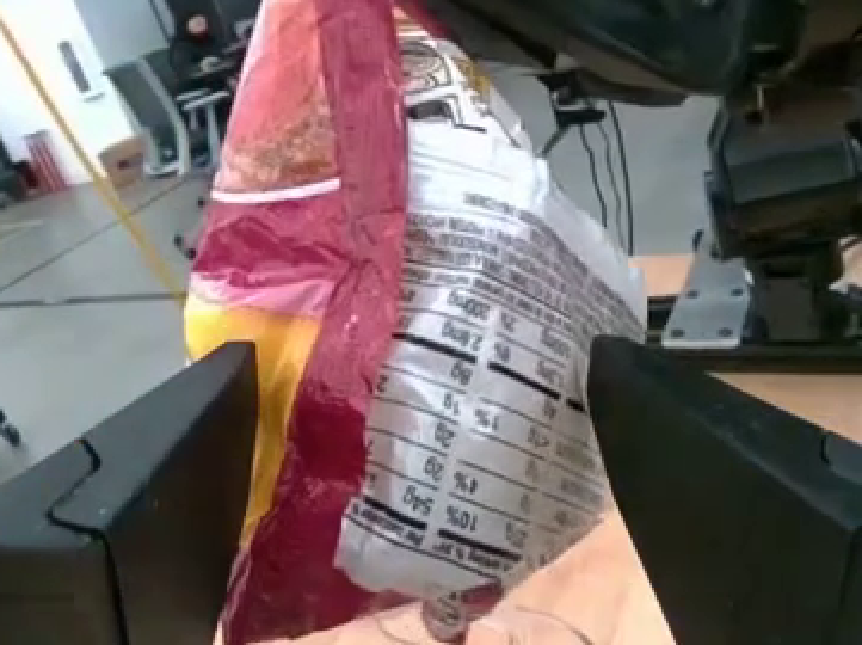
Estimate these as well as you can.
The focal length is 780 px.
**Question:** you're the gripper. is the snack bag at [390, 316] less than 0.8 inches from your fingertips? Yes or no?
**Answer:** Yes

